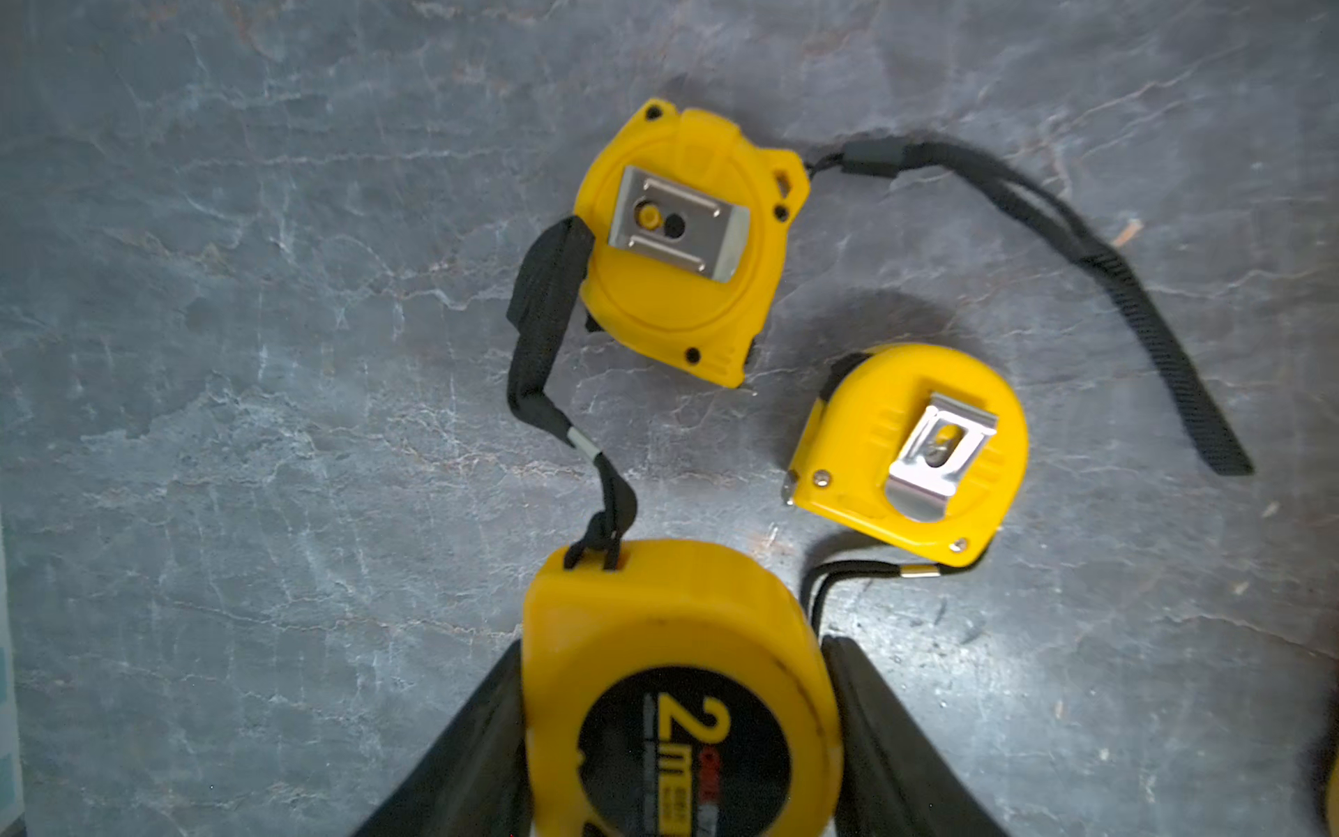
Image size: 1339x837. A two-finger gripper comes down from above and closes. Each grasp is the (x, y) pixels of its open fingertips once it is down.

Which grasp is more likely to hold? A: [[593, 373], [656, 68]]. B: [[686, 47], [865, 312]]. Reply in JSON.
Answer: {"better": "A", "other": "slips"}

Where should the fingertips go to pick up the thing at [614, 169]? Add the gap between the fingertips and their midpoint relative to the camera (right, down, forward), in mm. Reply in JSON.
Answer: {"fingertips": [[555, 196], [808, 303]], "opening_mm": 82, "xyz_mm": [2, -44, 140]}

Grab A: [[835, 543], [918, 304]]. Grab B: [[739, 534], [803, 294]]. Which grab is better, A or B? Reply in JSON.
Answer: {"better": "A", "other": "slips"}

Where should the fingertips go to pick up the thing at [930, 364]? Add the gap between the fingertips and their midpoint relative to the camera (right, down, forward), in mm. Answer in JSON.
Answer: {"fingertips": [[777, 395], [1026, 483]], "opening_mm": 80, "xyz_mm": [69, 9, 144]}

